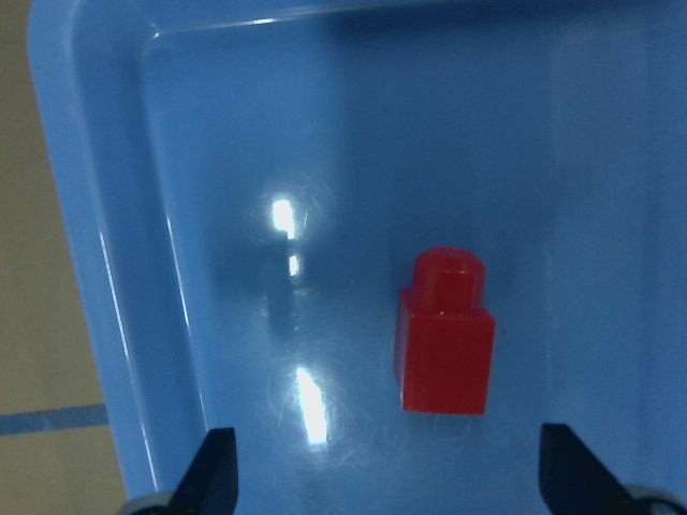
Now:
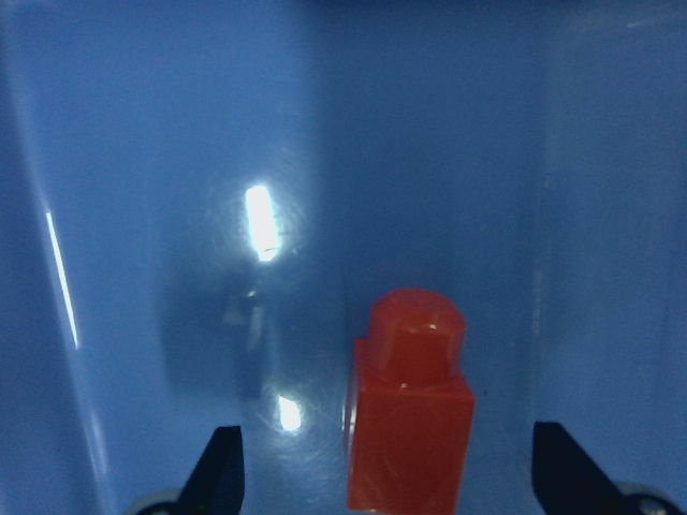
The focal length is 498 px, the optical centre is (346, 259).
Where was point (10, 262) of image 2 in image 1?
[146, 236]
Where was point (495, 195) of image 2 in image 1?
[503, 173]
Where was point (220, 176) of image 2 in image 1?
[297, 167]
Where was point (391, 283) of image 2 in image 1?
[426, 245]
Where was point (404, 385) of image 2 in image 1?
[442, 312]
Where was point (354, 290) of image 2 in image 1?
[398, 251]
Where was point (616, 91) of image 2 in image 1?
[591, 91]
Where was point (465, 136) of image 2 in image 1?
[478, 130]
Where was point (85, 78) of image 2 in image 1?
[200, 100]
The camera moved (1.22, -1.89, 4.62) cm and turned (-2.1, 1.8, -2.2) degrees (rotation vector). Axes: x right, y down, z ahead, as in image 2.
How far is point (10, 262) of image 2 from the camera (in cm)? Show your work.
Same point in image 1: (146, 236)
Lens distortion: small
With the camera's turn undone = (146, 236) rotated by (2.1, -1.8, 2.2) degrees = (128, 209)
Disparity in x = 128 - 10 = 118 px
Pixels from centre = 128 - 346 = -218 px
Depth = (focal length · move right - pixels from centre · move ahead) / disparity = (498 · 1.22 - (-218) · 4.62) / 118 = (607.56 - (-1007.16)) / 118 = 1614.72 / 118 = 13.7 cm
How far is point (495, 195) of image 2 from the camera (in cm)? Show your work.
Same point in image 1: (503, 173)
Lens distortion: small
With the camera's turn undone = (503, 173) rotated by (2.1, -1.8, 2.2) degrees = (490, 161)
Disparity in y = 161 - 195 = -34 px
Pixels from centre = 161 - 259 = -98 px
Depth = (focal length · move down - pixels from centre · move ahead) / disparity = (498 · (-1.89) - (-98) · 4.62) / (-34) = (-941.22 - (-452.76)) / (-34) = -488.46 / (-34) = 14.4 cm
